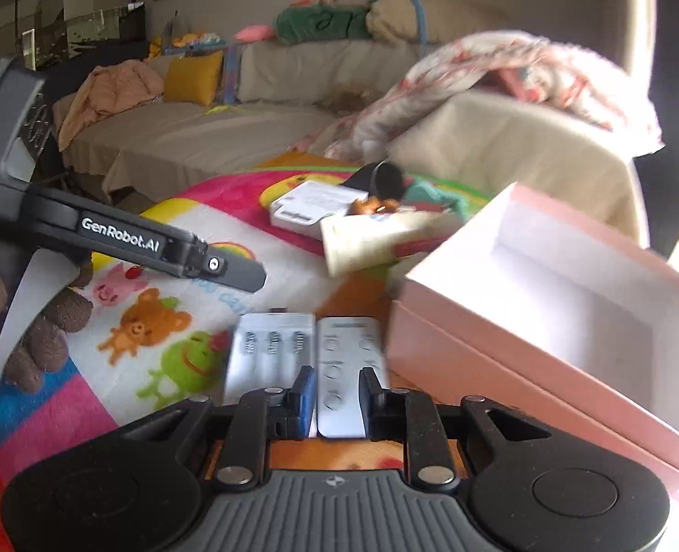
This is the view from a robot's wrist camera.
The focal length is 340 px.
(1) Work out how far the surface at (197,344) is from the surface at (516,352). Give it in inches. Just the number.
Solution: 7.1
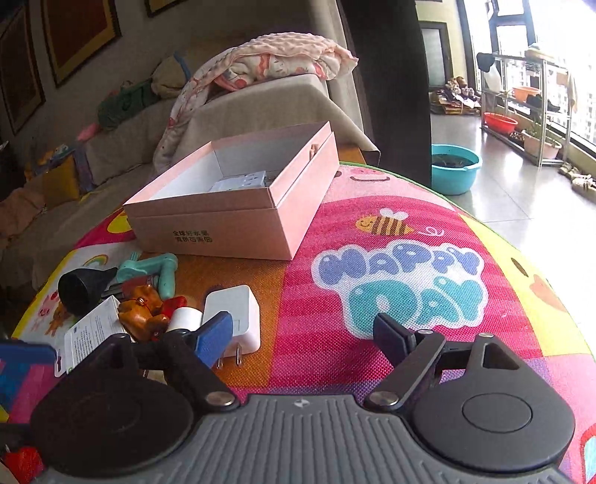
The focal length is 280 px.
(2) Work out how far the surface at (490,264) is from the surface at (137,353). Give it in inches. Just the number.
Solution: 9.7
